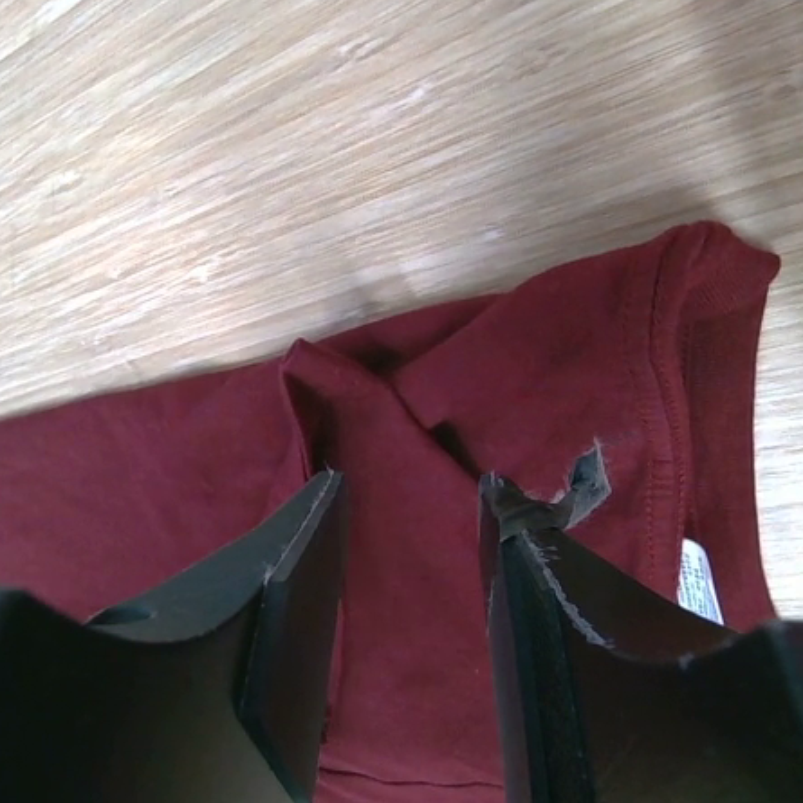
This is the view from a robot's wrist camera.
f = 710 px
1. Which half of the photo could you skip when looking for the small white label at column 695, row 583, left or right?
left
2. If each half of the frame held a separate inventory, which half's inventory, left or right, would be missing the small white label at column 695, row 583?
left
